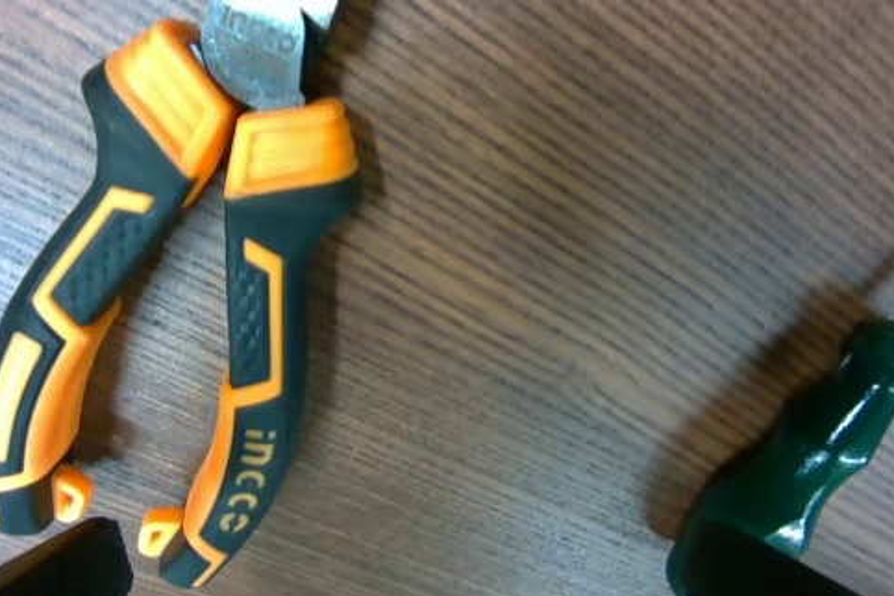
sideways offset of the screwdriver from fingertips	7.5 centimeters right
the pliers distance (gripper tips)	7.4 centimeters
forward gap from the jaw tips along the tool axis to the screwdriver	2.6 centimeters
